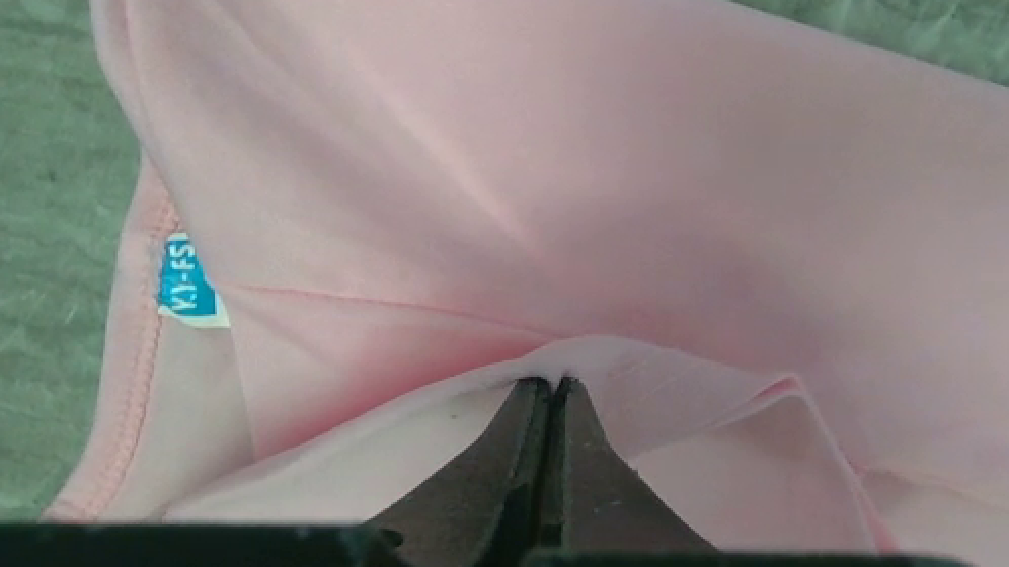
Query: What does the small blue label at (189, 298) measure across in inches?
Result: 0.5
Query: How long is the small blue label at (189, 298) at its longest point in inches?
Result: 0.8
Query: How far away from the viewer does the small blue label at (189, 298) sit in inches?
Result: 7.9
